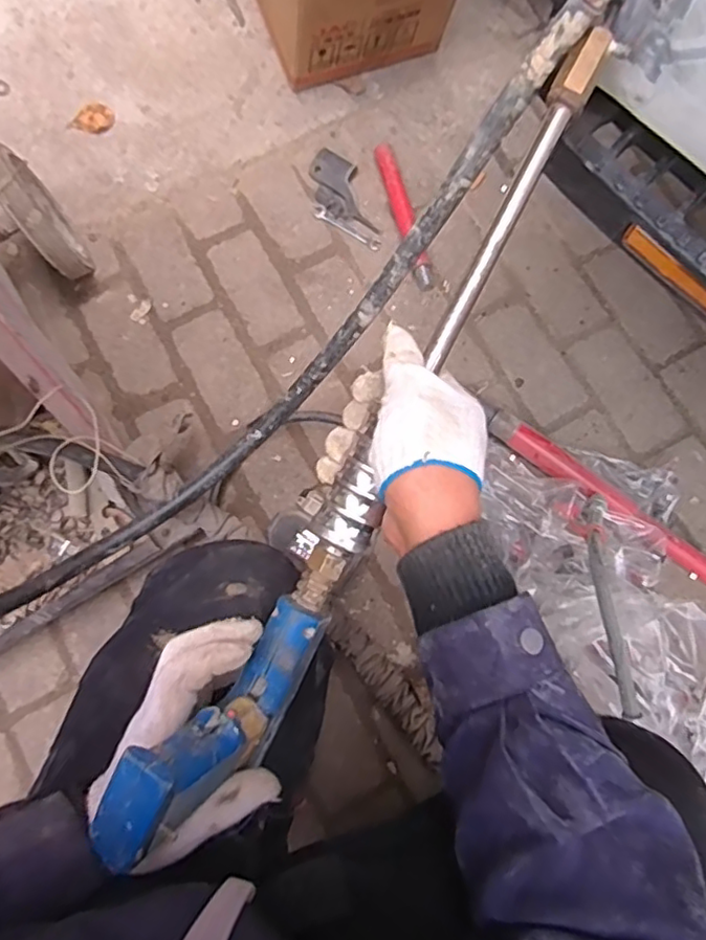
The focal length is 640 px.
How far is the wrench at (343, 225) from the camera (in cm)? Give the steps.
Edge pixels: (315, 206), (380, 244)
Actual size parallel to the image plane ≈ 11.7 cm
Size in pixels = √((380 − 315)² + (244 − 206)²) = 75 px
Distance = focal length × actual size / size in pixels = 640 × 11.7 / 75 = 99.8 cm
